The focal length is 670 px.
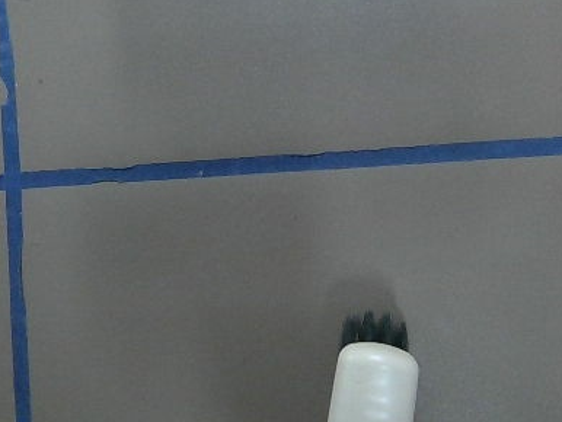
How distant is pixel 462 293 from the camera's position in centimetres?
37.4

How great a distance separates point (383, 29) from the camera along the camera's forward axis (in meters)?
0.370

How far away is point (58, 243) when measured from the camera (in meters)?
0.393

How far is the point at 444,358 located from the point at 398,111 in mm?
139

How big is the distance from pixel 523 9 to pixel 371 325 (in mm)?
192

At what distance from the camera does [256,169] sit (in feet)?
1.249

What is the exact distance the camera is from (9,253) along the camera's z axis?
0.397 m

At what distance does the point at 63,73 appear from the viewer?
1.274ft

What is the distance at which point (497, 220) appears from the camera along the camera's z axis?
0.370 meters

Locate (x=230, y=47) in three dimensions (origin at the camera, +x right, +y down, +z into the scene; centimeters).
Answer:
(-2.9, -9.3, 37.9)

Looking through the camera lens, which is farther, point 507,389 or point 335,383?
point 507,389

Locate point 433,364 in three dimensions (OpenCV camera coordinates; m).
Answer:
(0.084, 0.084, 0.377)

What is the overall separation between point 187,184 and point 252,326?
0.089 metres

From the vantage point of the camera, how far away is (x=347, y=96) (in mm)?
374

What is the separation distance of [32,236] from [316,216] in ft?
0.549

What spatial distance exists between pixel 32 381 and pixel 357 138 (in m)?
0.236

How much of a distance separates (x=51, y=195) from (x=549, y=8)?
29.9cm

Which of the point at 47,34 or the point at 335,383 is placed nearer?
the point at 335,383

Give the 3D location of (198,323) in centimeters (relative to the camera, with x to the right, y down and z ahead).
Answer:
(-4.7, 6.4, 38.8)

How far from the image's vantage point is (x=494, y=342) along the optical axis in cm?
37.3
